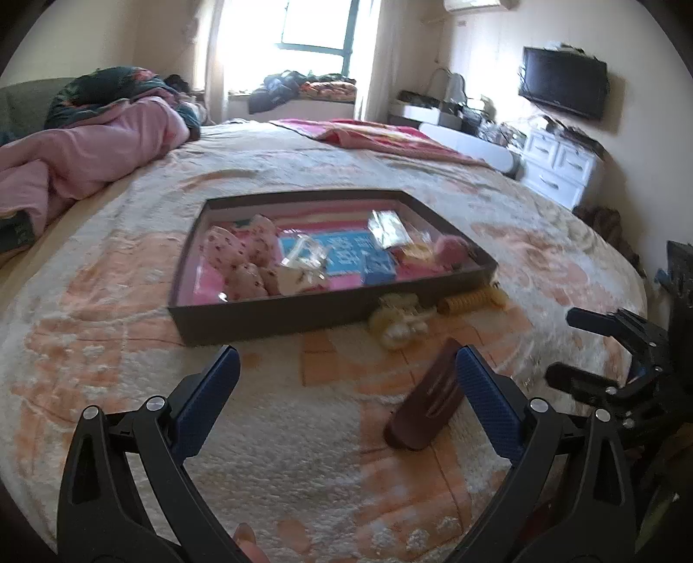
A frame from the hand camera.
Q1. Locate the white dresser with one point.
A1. (559, 169)

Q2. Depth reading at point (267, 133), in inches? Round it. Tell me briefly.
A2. Roughly 42 inches.

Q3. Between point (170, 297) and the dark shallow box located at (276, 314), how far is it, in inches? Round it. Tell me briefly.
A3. Best guess: 3 inches.

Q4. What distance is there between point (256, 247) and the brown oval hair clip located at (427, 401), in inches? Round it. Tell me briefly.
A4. It's about 8 inches.

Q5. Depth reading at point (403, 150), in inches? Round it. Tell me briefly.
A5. The camera is 34 inches from point (403, 150).

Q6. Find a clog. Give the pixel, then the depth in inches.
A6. I can't tell, because I don't see any clog.

